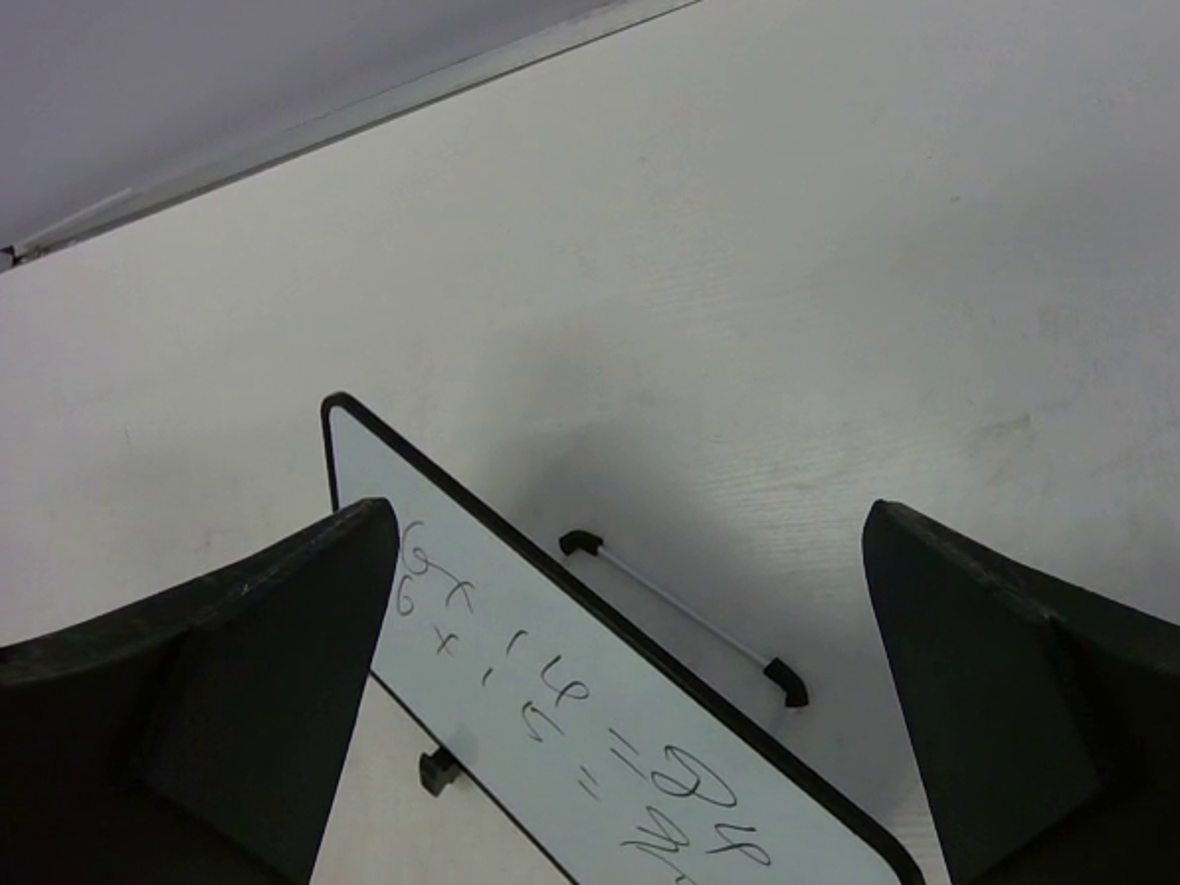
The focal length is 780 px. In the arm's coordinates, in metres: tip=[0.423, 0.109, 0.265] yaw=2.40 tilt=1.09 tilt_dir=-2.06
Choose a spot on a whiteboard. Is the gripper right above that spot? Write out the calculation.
Whiteboard: pixel (636, 777)
Spot straight below the gripper: (850, 523)
Offset right in the image ≈ -0.068 m
Offset up in the image ≈ -0.099 m
Image right, in the arm's axes = (cos(yaw), sin(yaw)) = (cos(2.40), sin(2.40)) = (-0.737, 0.675)
Image up, in the arm's axes = (-sin(yaw), cos(yaw)) = (-0.675, -0.737)
Move = offset right · image right + offset up · image up = -0.068 · (-0.737, 0.675) + (-0.099) · (-0.675, -0.737) = (0.117, 0.027) m
Target = tip + move = (0.423, 0.109) + (0.117, 0.027) = (0.540, 0.136) m
Distance to move = √(0.117² + 0.027²) = 0.120 m
Lined up (within 0.02 m)? 0.120 ≥ 0.02, so no
